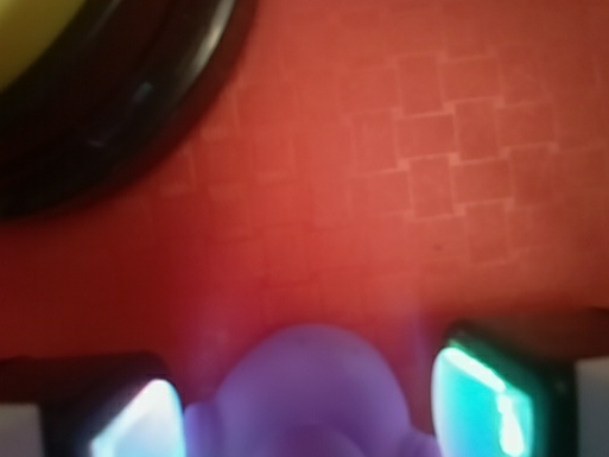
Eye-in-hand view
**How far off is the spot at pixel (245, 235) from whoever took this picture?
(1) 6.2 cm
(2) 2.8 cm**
1

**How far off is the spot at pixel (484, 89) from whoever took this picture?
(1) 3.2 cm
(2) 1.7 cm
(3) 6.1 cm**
3

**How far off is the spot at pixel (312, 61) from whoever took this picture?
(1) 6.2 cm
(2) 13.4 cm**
1

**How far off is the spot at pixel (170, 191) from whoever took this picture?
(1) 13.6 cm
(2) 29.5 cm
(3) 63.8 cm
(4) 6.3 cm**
4

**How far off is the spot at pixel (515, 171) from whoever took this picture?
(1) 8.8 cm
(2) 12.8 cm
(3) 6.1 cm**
3

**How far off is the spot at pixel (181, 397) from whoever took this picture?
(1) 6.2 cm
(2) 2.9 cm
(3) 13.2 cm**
1

